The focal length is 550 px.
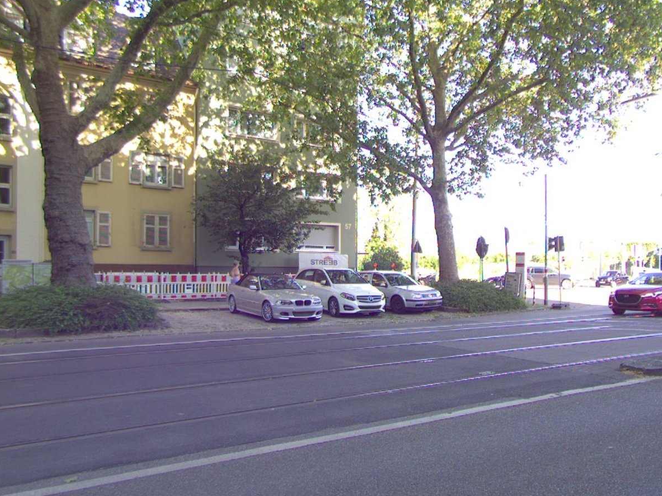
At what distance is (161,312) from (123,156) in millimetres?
12416

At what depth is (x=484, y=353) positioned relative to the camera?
884cm

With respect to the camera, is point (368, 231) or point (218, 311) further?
point (368, 231)

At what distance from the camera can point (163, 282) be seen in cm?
2093

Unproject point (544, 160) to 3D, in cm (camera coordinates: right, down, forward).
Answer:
(1043, -411, 2677)

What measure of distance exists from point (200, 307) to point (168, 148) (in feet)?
39.2

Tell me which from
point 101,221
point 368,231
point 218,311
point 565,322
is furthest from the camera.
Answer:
point 368,231

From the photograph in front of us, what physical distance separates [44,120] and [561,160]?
64.2ft

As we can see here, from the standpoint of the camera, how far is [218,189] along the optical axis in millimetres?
24826

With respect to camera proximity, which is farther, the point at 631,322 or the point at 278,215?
the point at 278,215

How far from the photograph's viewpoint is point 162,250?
89.2 feet

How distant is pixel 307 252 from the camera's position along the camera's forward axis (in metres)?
30.1

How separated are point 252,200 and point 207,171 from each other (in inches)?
111

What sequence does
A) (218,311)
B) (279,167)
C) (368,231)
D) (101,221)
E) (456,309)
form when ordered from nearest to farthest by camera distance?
(218,311) → (456,309) → (101,221) → (279,167) → (368,231)

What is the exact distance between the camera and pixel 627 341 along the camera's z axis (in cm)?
1049

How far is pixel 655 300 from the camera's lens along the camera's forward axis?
1756 cm

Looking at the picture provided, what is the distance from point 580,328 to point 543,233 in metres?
12.5

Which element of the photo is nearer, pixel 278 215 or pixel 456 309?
pixel 456 309

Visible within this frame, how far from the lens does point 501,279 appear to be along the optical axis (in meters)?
22.0

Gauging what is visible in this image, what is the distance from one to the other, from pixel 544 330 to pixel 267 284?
31.3ft

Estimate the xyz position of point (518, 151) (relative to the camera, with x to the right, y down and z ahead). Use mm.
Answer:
(9117, -4481, 26712)

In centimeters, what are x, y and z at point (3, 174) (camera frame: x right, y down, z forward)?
(-1531, -329, 2571)

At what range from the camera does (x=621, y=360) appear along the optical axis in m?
7.80
